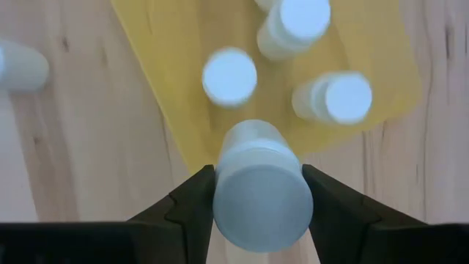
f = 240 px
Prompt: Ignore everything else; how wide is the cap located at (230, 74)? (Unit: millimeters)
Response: 36

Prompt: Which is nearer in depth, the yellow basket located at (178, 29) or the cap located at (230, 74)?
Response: cap

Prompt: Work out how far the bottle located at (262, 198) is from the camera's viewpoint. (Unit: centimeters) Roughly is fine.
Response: 8

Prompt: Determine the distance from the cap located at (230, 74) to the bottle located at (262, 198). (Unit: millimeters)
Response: 100

